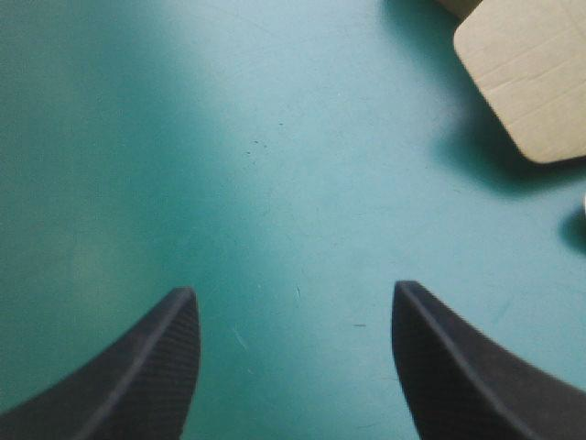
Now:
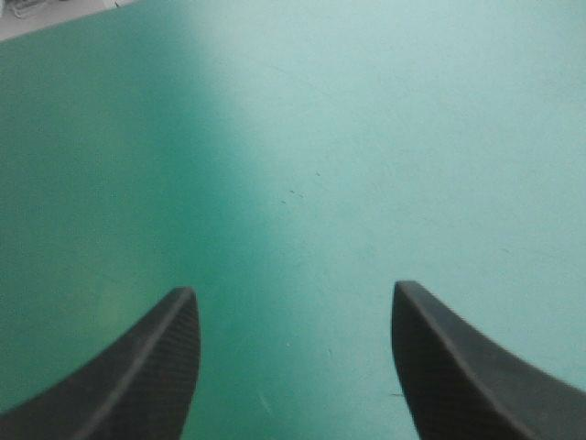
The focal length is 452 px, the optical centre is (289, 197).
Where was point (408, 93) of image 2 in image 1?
[368, 40]
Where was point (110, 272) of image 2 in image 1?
[77, 227]
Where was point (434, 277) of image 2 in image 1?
[392, 218]
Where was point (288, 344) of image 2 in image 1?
[258, 286]
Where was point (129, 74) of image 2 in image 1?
[80, 23]
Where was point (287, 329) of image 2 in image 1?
[256, 273]
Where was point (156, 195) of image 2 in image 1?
[118, 150]
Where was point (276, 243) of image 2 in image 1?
[243, 193]
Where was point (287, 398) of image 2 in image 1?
[258, 334]
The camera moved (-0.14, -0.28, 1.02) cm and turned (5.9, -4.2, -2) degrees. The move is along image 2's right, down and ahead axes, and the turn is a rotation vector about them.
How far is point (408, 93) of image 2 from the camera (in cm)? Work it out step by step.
Same point in image 1: (368, 40)
Lens distortion: small
Without the rotation = (368, 40) rotated by (-5.9, 4.2, 2) degrees = (404, 92)
Shift in x = 404 − 408 = -4 px, too small to triangulate
Depth ≈ 44.2 cm
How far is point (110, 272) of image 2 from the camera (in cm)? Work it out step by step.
Same point in image 1: (77, 227)
Lens distortion: small
Without the rotation = (77, 227) rotated by (-5.9, 4.2, 2) degrees = (112, 266)
Shift in y = 266 − 272 = -6 px, too small to triangulate
Depth ≈ 37.9 cm
